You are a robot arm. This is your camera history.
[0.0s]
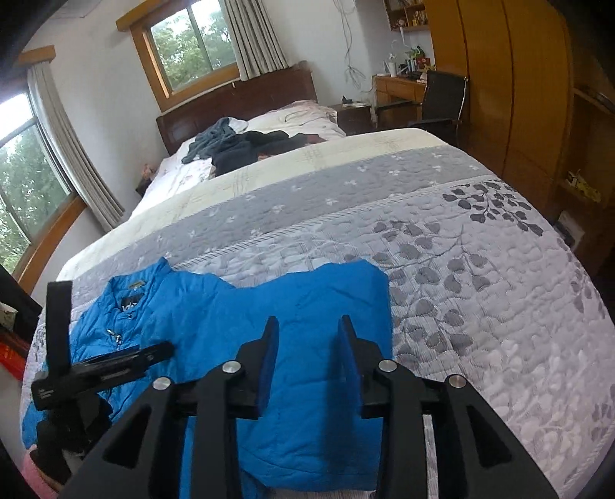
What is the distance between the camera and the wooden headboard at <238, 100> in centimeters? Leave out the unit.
201
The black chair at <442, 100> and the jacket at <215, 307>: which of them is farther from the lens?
black chair
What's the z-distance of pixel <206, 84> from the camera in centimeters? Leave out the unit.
186
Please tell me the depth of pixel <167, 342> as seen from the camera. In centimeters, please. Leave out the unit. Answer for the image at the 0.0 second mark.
22
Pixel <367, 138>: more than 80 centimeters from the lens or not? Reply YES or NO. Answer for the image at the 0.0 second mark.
NO
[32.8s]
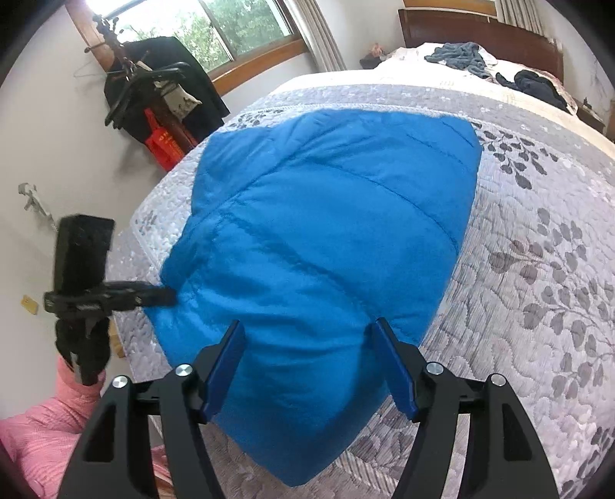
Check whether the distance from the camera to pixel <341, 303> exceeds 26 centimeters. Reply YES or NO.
NO
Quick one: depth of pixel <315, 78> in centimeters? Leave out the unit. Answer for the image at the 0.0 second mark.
202
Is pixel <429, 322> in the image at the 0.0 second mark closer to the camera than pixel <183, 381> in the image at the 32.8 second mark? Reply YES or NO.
NO
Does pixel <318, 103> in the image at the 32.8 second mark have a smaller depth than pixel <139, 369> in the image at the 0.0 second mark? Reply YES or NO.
NO
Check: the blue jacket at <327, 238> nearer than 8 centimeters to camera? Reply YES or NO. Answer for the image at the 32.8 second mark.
NO
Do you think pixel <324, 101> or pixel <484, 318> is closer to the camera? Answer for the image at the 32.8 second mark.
pixel <484, 318>
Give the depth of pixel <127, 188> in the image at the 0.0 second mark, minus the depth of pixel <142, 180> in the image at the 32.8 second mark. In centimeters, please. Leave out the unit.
90
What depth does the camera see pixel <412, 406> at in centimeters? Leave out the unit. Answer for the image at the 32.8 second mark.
6
